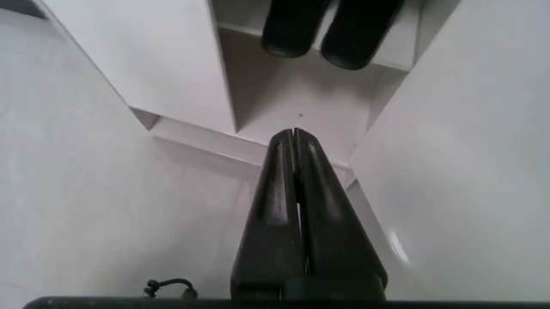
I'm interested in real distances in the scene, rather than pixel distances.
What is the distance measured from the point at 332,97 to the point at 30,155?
0.90m

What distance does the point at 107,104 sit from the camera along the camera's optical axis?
35.11 inches

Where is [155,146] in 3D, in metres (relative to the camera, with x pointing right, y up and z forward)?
(-0.351, 0.021, 0.837)

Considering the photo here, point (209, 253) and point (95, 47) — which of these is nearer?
point (95, 47)

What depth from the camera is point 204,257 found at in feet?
2.43

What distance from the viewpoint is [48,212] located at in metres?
0.79

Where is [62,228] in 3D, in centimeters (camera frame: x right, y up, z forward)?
(-58.2, -20.9, 77.3)

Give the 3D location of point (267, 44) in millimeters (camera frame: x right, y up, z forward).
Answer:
(-9, 178, 456)

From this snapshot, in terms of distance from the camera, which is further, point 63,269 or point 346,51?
point 63,269

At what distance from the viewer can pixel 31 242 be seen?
0.76m

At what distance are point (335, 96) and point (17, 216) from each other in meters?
0.94

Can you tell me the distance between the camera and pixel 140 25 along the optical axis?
0.45m

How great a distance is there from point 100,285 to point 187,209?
285 millimetres

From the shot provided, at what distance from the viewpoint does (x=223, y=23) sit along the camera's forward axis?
47.0 cm

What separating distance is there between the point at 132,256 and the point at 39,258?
0.828ft

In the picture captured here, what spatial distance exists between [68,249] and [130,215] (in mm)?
180

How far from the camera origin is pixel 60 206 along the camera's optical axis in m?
0.79

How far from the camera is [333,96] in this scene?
2.283ft

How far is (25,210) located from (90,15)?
65.3cm

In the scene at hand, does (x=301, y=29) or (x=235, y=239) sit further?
(x=235, y=239)

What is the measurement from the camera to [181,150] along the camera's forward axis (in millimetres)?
833
